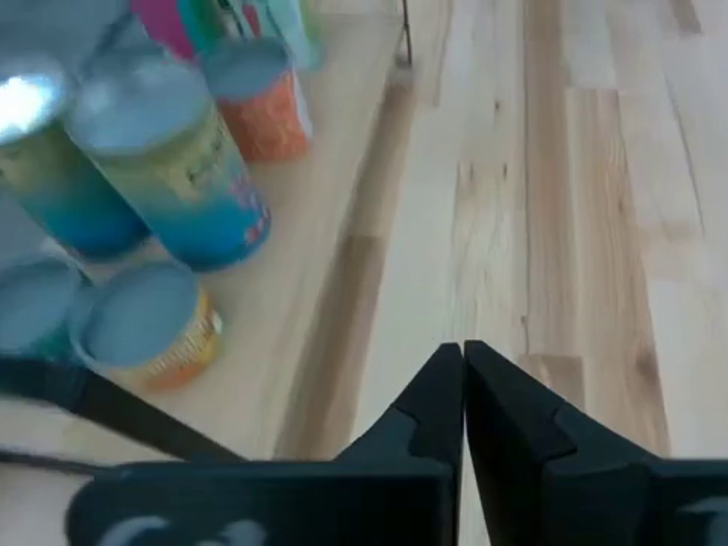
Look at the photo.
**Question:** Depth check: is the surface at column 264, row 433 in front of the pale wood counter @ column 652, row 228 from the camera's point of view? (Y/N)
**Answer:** Y.

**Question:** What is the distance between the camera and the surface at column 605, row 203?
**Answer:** 34.5 cm.

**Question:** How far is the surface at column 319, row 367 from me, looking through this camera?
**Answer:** 31.2 cm.

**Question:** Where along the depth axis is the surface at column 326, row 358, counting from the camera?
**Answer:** 31.4 cm.

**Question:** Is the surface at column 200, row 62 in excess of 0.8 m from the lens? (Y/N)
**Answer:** N.

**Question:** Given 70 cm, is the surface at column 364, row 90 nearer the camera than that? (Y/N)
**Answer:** Y.

